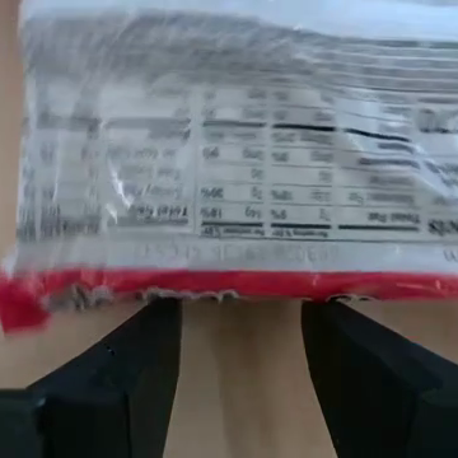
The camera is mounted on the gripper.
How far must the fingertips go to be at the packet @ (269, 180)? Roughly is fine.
3 cm, roughly.
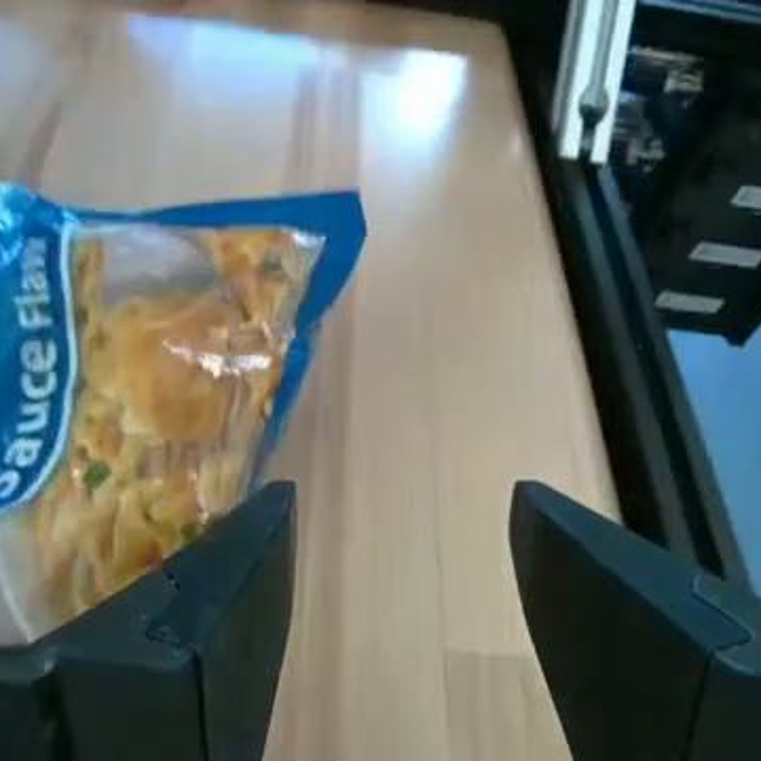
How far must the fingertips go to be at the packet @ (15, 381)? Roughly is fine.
8 cm, roughly.
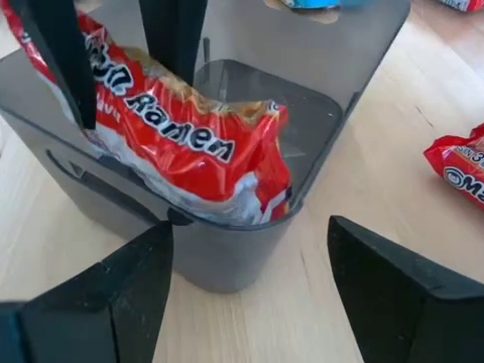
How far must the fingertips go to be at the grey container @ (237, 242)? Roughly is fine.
1 cm, roughly.
